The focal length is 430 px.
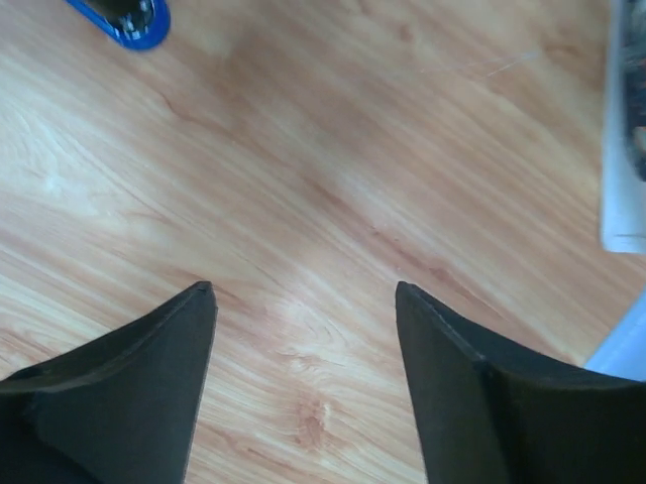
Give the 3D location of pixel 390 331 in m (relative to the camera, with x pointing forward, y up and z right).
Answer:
(0.312, -0.064, 0.048)

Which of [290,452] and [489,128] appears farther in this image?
[290,452]

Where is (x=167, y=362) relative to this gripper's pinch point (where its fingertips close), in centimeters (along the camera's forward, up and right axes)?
(-3.2, -1.6, -3.1)

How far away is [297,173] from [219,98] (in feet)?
0.217

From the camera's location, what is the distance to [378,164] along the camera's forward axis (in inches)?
11.22

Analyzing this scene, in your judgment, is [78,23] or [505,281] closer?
[78,23]

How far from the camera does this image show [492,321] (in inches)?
4.06

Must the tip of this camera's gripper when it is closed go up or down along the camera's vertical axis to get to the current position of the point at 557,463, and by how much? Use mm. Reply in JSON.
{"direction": "down", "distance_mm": 21}

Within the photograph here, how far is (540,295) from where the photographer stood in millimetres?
325

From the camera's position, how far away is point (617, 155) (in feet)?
0.983

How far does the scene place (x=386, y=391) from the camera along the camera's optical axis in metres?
0.322

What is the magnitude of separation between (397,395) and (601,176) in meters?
0.214

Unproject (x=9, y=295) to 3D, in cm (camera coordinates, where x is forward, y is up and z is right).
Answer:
(26.6, -3.4, -19.9)

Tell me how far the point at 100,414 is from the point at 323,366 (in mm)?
238

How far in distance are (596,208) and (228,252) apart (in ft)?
0.858

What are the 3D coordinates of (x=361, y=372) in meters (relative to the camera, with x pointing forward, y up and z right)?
(0.316, -0.095, 0.028)

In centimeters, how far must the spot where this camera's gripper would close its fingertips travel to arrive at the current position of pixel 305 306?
15.2

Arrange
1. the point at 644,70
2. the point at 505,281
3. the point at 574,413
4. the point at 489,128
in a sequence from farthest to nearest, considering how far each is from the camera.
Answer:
1. the point at 505,281
2. the point at 489,128
3. the point at 644,70
4. the point at 574,413

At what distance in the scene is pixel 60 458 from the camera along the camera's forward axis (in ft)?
0.242

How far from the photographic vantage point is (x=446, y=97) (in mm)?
282

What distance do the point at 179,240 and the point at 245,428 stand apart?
145mm

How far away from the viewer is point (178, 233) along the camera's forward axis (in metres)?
0.274

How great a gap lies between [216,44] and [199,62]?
0.014m

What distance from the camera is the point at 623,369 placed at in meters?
0.073

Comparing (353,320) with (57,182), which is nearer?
(57,182)

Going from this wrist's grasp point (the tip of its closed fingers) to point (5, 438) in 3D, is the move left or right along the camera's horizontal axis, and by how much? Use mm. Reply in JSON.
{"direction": "left", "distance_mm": 35}

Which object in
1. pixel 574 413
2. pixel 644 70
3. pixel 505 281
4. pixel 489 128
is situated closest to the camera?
pixel 574 413
